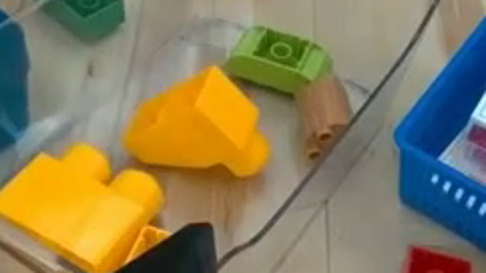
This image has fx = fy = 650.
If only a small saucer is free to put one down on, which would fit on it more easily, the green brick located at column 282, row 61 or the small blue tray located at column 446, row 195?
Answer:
the green brick
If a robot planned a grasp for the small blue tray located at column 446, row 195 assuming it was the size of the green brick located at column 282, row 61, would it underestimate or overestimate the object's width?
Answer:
underestimate
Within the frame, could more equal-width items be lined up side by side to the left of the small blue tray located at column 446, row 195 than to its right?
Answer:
yes
